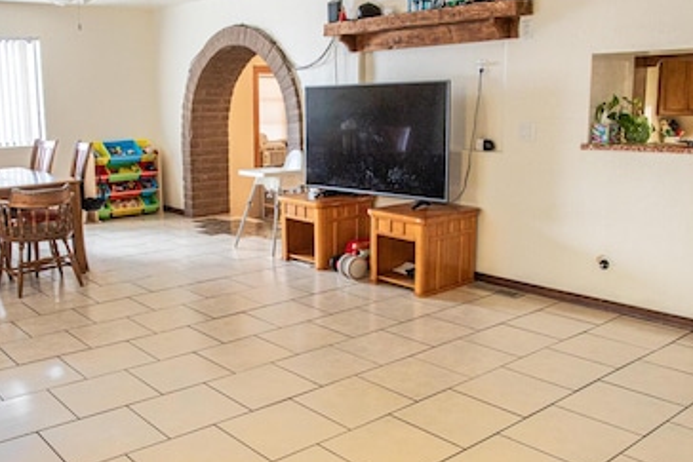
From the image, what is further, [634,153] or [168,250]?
[168,250]

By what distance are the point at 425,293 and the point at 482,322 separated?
619mm

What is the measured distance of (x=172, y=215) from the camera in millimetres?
7787

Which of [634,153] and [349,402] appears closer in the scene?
[349,402]

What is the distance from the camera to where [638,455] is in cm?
268

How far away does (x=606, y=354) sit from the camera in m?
3.68

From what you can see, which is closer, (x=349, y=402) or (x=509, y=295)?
(x=349, y=402)

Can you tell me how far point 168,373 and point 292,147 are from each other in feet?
10.5

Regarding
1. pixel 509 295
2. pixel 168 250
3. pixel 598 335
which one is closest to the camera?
pixel 598 335

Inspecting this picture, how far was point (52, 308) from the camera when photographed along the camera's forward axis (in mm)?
4280

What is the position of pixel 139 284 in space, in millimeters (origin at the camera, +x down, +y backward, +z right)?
(383, -4887, -1484)

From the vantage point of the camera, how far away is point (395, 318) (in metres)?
4.22

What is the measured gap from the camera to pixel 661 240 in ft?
13.4

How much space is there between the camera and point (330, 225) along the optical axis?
5.39 metres

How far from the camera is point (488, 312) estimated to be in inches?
171

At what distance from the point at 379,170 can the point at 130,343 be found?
2.24m

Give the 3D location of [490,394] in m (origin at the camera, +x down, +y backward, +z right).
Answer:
(0.72, -3.16, 0.62)

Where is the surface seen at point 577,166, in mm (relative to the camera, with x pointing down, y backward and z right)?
(-393, -4364, 1385)

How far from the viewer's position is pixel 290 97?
602 cm

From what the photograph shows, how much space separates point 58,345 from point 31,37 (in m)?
4.62

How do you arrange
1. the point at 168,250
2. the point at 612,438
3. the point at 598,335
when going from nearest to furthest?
the point at 612,438, the point at 598,335, the point at 168,250

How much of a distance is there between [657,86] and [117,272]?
15.9 feet

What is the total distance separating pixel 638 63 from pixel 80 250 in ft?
13.4
